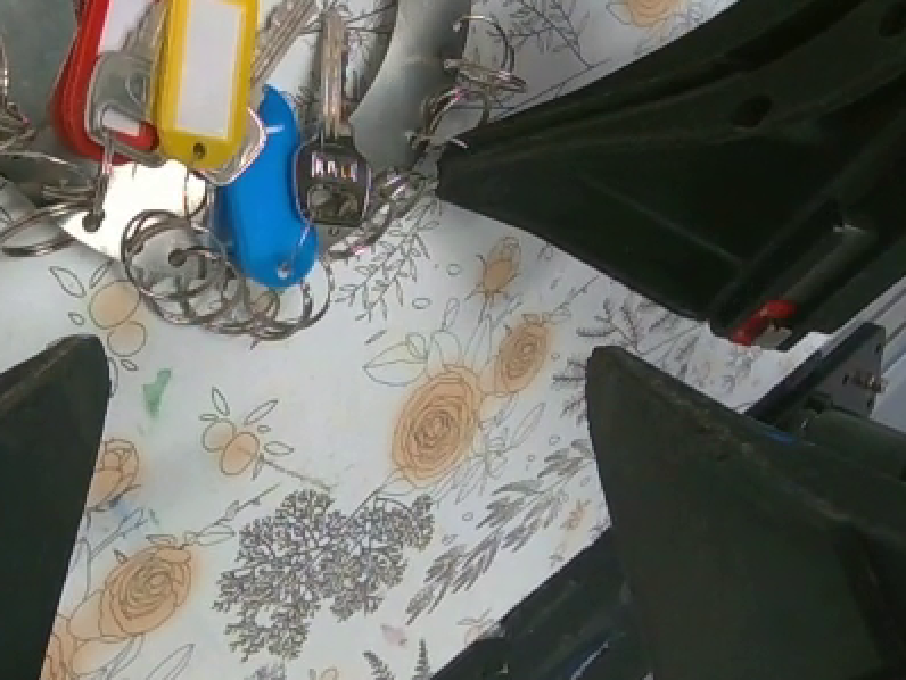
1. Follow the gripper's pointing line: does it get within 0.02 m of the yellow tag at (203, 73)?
No
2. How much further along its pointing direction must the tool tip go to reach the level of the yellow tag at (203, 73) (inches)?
Approximately 2.8 in
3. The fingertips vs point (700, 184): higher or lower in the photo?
Lower
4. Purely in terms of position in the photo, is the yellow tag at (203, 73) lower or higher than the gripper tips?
Higher
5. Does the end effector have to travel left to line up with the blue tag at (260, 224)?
Yes
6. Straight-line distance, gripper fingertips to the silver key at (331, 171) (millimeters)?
Approximately 78 mm
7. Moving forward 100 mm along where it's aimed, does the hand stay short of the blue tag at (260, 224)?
No
